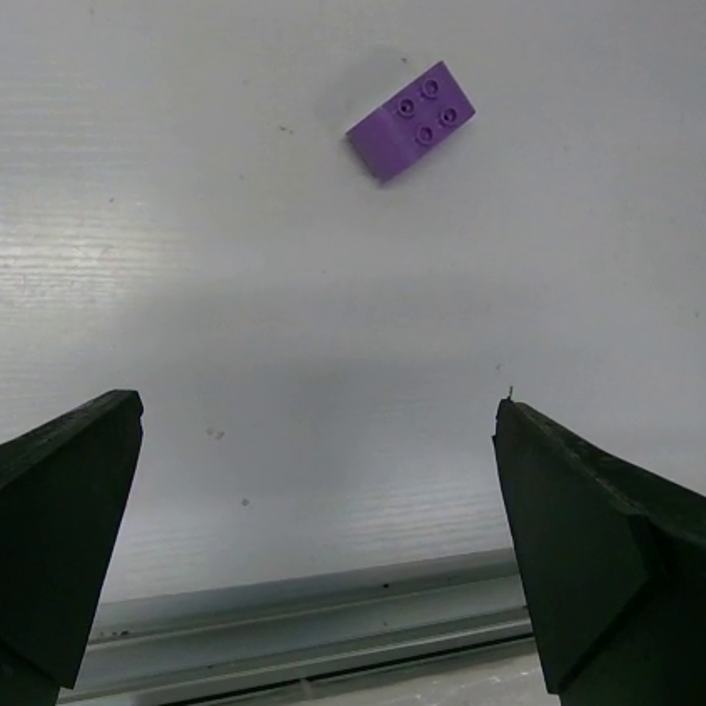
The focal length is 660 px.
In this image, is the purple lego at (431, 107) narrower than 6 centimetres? Yes.
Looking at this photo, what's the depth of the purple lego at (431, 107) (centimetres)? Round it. Approximately 32 centimetres.
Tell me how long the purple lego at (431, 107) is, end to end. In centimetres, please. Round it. Approximately 6 centimetres.
